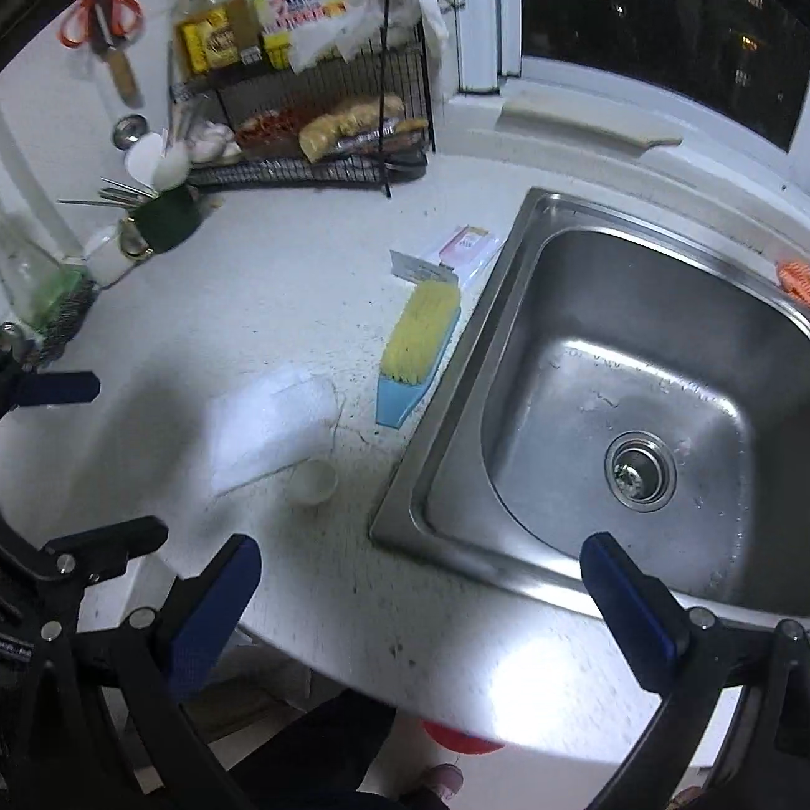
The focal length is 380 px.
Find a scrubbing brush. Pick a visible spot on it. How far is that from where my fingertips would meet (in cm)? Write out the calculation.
Where the fingertips would meet: pixel (424, 528), depth: about 12.9 cm
Scrubbing brush: pixel (417, 344), depth: about 24.7 cm
Forward = object depth - fingertip depth = 24.7 - 12.9 = 11.8 cm
Right of the fingertips: about -0.4 cm
Down from the fingertips: about -8.9 cm
Straight-line distance = sqrt(forward^2 + right^2 + down^2) = sqrt(11.8^2 + (-0.4)^2 + (-8.9)^2) = 14.8 cm
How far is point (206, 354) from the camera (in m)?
0.293
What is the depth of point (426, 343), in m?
0.247
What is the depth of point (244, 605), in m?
0.090
